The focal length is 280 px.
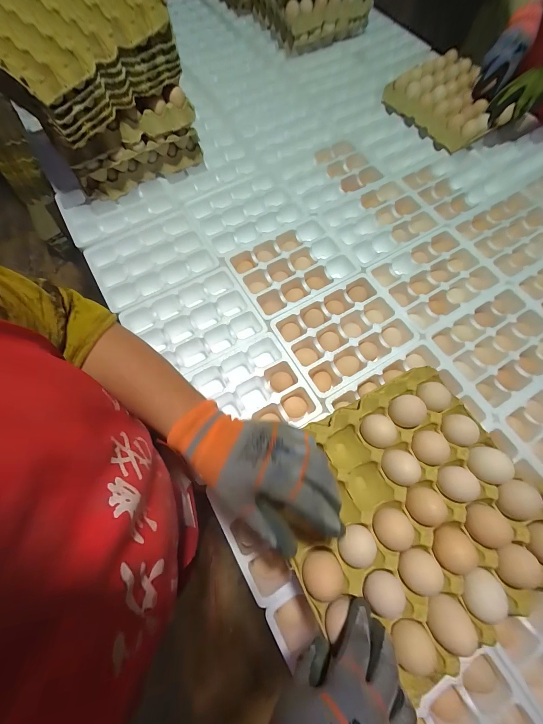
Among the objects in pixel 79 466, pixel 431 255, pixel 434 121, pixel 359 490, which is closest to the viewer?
pixel 79 466

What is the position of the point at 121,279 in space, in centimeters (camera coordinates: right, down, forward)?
(-30.9, -17.1, 57.3)

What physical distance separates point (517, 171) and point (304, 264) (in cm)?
59.0

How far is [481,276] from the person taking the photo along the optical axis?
593 millimetres

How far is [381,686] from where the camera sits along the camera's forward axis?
22.1 cm

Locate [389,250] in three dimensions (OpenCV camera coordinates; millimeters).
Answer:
(257, -243, 610)

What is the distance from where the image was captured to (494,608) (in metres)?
0.285

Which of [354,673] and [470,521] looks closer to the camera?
[354,673]

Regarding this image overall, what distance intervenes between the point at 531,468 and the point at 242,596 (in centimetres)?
117.9

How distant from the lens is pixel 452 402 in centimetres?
37.3

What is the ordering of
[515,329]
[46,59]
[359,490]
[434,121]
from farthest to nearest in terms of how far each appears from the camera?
1. [434,121]
2. [515,329]
3. [46,59]
4. [359,490]

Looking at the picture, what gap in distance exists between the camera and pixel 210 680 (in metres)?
1.003

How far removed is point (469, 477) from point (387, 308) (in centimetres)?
34.9

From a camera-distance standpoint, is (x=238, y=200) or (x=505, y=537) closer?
(x=505, y=537)

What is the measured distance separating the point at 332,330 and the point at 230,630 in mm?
1284

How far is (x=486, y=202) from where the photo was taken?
0.649m

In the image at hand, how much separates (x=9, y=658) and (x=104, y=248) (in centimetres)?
64.4

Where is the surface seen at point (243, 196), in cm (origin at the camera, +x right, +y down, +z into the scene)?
(-6.8, -39.7, 66.8)

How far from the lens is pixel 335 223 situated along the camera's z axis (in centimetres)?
63.7

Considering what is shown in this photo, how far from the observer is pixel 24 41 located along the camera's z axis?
0.442 m

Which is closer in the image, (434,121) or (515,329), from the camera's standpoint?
(515,329)

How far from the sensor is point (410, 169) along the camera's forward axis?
2.269 ft

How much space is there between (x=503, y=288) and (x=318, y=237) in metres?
0.398
